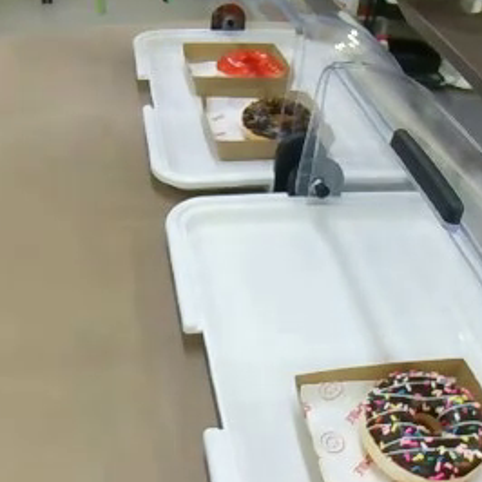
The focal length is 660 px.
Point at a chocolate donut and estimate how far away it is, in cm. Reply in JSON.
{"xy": [269, 118], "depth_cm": 76.5}
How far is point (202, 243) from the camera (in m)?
0.614
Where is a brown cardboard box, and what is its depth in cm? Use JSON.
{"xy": [200, 53], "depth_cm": 92.6}
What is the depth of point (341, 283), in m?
0.591
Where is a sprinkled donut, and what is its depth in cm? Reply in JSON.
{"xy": [424, 426], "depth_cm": 44.0}
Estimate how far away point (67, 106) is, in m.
0.825
